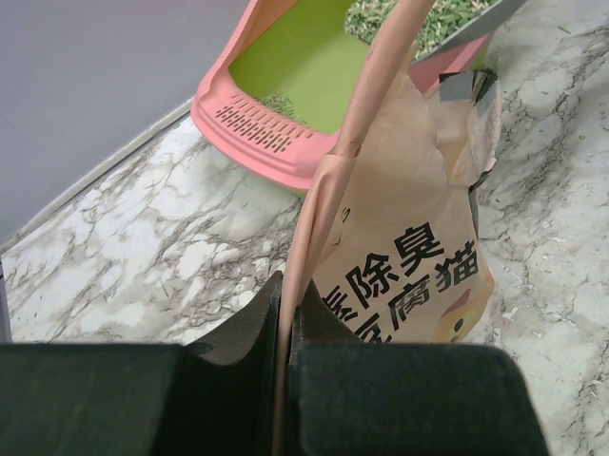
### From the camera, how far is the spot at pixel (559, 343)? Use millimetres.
310

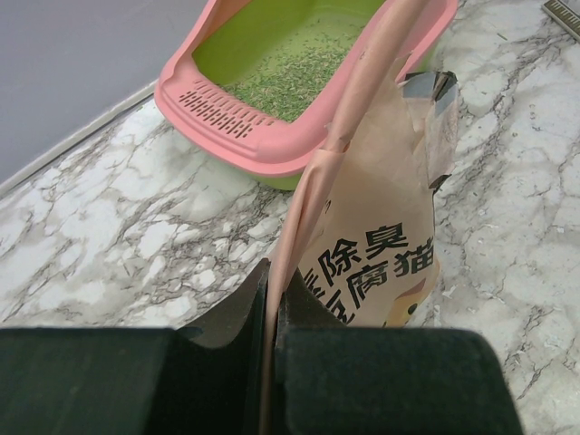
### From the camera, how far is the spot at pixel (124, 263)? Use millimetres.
451

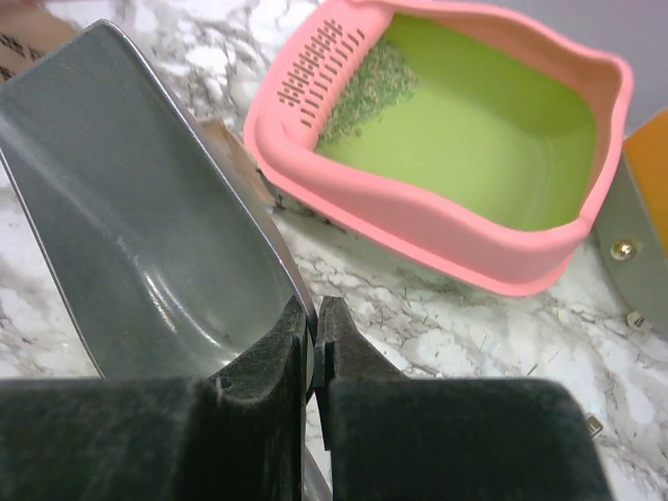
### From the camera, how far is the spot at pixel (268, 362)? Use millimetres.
86

